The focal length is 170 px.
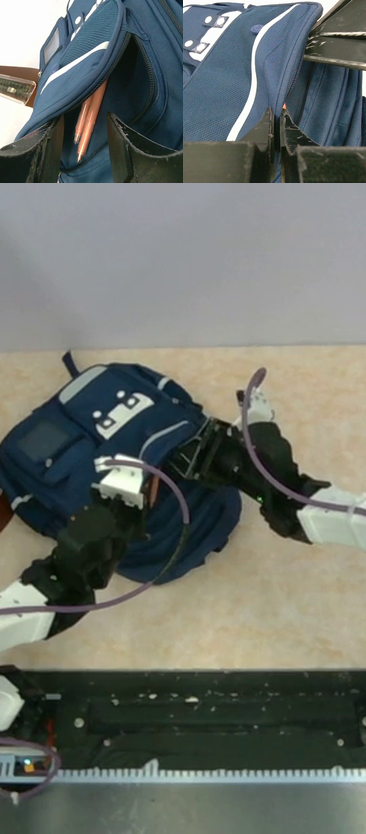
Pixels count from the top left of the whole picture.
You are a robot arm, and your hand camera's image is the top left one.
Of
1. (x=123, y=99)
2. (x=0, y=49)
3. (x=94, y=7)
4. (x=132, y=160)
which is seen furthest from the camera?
(x=0, y=49)

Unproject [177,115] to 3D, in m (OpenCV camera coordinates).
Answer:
(0.075, 0.021, 0.142)

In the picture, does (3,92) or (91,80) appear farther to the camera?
(3,92)

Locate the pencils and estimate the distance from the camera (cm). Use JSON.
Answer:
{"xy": [90, 118], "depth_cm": 17.2}

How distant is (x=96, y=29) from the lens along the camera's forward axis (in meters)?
0.15

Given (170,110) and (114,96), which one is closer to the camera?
(170,110)

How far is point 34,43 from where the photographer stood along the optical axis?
0.64m

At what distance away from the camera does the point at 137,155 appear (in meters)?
0.06

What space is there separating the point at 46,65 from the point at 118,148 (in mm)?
273

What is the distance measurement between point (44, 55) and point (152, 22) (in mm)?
307

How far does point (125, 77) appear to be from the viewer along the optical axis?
0.17 m

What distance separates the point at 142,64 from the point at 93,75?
0.06m

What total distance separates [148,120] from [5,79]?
1.241 ft

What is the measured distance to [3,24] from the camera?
56.2 centimetres

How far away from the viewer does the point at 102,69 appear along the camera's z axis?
121 millimetres

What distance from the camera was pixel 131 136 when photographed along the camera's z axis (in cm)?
9.0

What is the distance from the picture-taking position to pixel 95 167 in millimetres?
178

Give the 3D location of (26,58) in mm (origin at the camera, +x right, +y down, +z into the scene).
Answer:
(-251, -125, 629)
